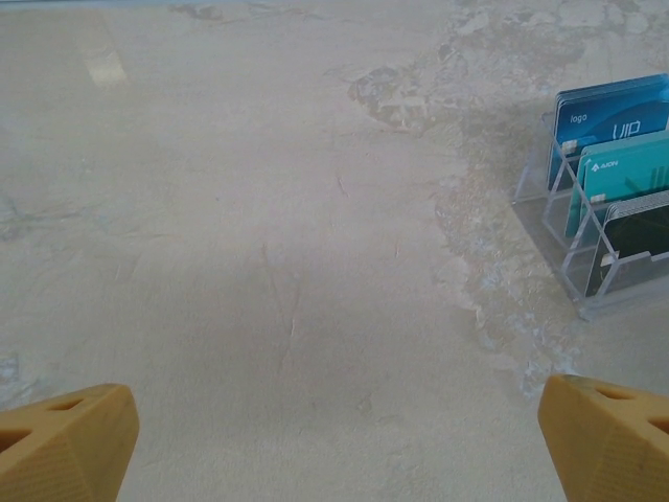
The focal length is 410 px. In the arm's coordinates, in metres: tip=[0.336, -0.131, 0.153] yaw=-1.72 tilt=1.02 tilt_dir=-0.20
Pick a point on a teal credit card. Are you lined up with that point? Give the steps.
Teal credit card: at (628, 167)
Spot straight below the gripper: (313, 455)
Offset right in the picture ~ 0.186 m
Offset up in the picture ~ 0.152 m
Picture right, in the arm's axes = (cos(yaw), sin(yaw)) = (cos(-1.72), sin(-1.72)) = (-0.149, -0.989)
Picture up, in the arm's axes = (-sin(yaw), cos(yaw)) = (0.989, -0.149)
Move = offset right * picture right + offset up * picture up = 0.186 * (-0.149, -0.989) + 0.152 * (0.989, -0.149) = (0.123, -0.207) m
Goal = tip + move = (0.336, -0.131) + (0.123, -0.207) = (0.459, -0.338) m
Length of the move = sqrt(0.123**2 + (-0.207)**2) = 0.241 m
Lined up (within 0.02 m)? 0.241 >= 0.02, so no
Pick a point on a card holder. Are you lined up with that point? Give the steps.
Card holder: at (635, 279)
Spot straight below the gripper: (313, 455)
Offset right in the picture ~ 0.192 m
Offset up in the picture ~ 0.095 m
Picture right, in the arm's axes = (cos(yaw), sin(yaw)) = (cos(-1.72), sin(-1.72)) = (-0.149, -0.989)
Picture up, in the arm's axes = (-sin(yaw), cos(yaw)) = (0.989, -0.149)
Move = offset right * picture right + offset up * picture up = 0.192 * (-0.149, -0.989) + 0.095 * (0.989, -0.149) = (0.065, -0.204) m
Goal = tip + move = (0.336, -0.131) + (0.065, -0.204) = (0.401, -0.335) m
Length of the move = sqrt(0.065**2 + (-0.204)**2) = 0.214 m
Lined up (within 0.02 m)? 0.214 >= 0.02, so no
